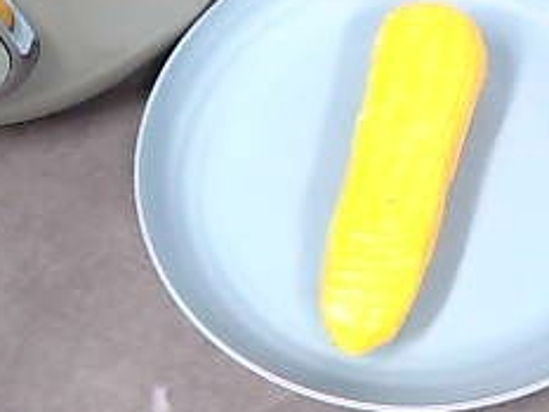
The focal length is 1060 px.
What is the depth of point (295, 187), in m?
0.404
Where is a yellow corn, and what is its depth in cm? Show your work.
Location: (427, 74)
Edge pixels: (359, 353), (442, 5)
Span in pixels = √((442 - 359)² + (353 - 5)²) = 358 px
Physical span ≈ 12.8 cm
Depth = focal length × physical span / span in pixels = 1060 × 12.8 / 358 = 37.9 cm
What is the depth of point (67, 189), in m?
0.435
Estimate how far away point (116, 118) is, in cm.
44.4
